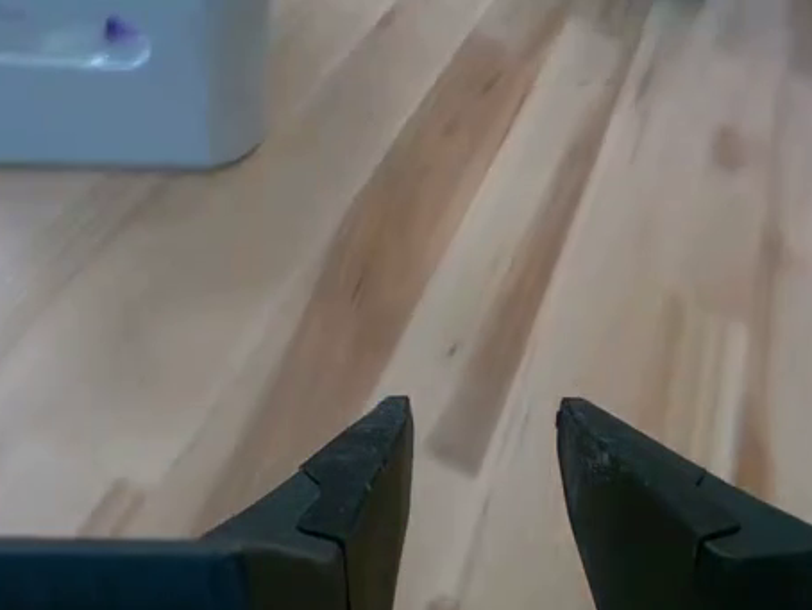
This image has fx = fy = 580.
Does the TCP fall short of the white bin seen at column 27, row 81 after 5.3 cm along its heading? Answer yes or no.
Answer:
yes
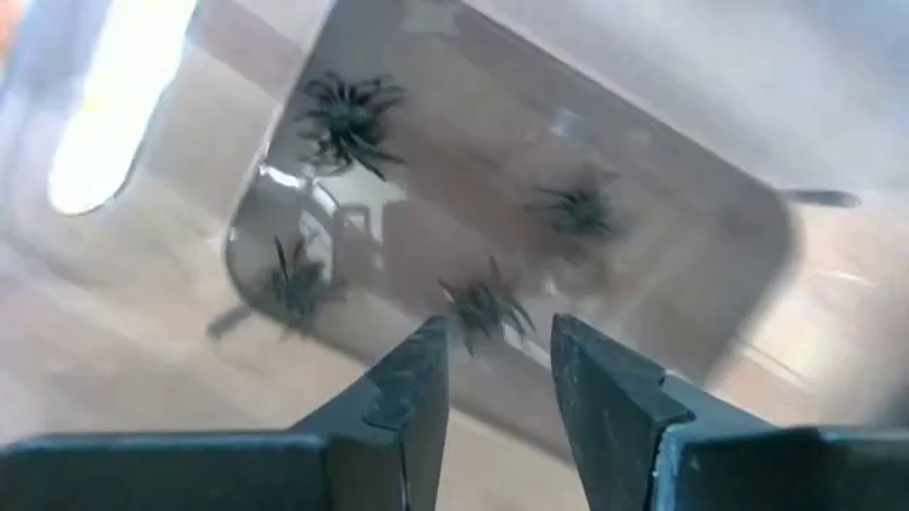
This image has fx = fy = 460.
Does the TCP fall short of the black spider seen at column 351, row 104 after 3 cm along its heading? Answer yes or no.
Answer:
yes
